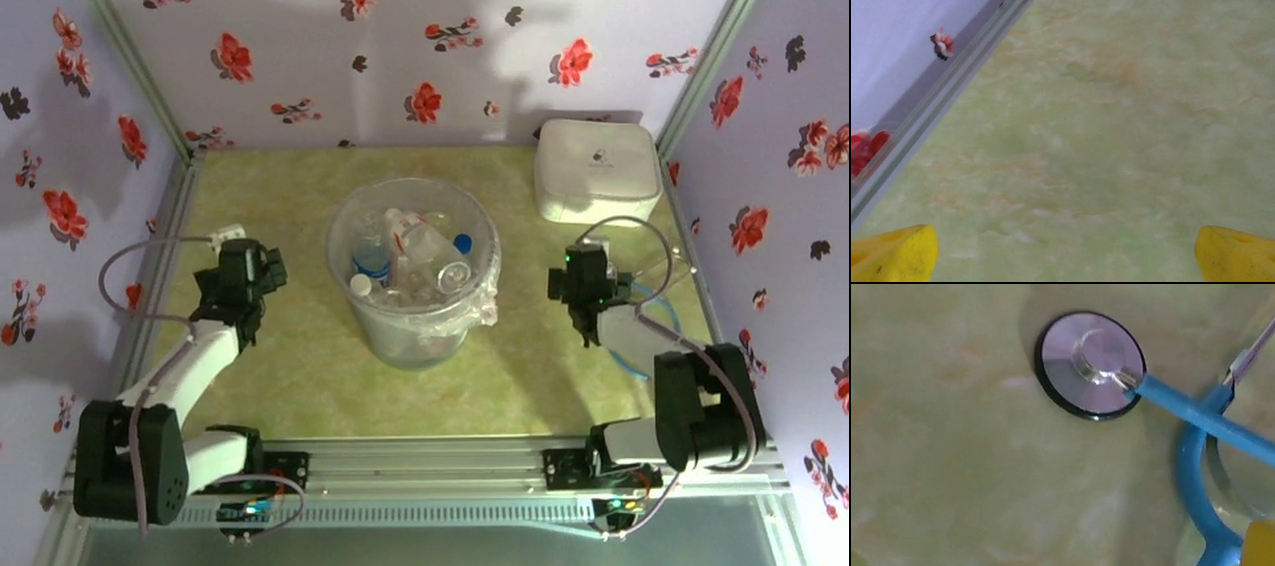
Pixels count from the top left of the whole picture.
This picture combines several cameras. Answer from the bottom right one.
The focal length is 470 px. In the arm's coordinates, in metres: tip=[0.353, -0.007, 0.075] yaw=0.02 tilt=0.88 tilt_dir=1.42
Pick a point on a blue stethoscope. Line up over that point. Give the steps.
Blue stethoscope: pixel (1200, 428)
Where the gripper would land: (970, 562)
Gap right in the image ~ 0.084 m
Gap up in the image ~ 0.045 m
Image right, in the arm's axes = (cos(yaw), sin(yaw)) = (cos(0.02), sin(0.02)) = (1.000, 0.020)
Image up, in the arm's axes = (-sin(yaw), cos(yaw)) = (-0.020, 1.000)
Move = gap right * image right + gap up * image up = 0.084 * (1.000, 0.020) + 0.045 * (-0.020, 1.000) = (0.083, 0.047) m
Target = tip + move = (0.353, -0.007) + (0.083, 0.047) = (0.436, 0.040) m
Distance to move = sqrt(0.083**2 + 0.047**2) = 0.095 m
Lined up before the move (within 0.02 m)? 0.095 >= 0.02, so no
